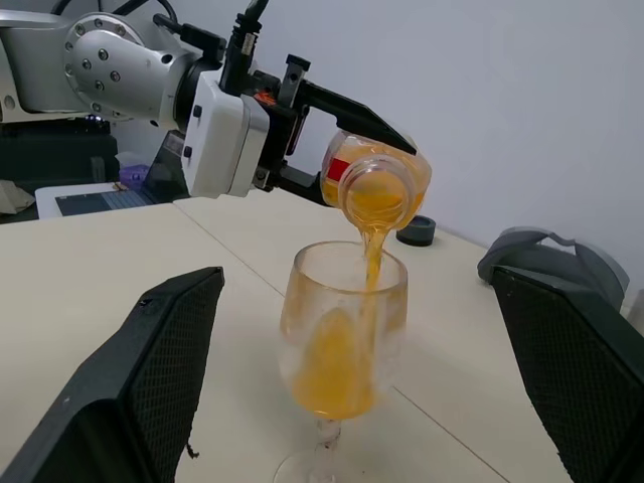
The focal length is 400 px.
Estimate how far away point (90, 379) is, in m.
0.059
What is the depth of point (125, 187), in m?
1.112
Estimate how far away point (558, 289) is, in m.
0.076
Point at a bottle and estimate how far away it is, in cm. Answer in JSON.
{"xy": [372, 180], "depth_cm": 21.0}
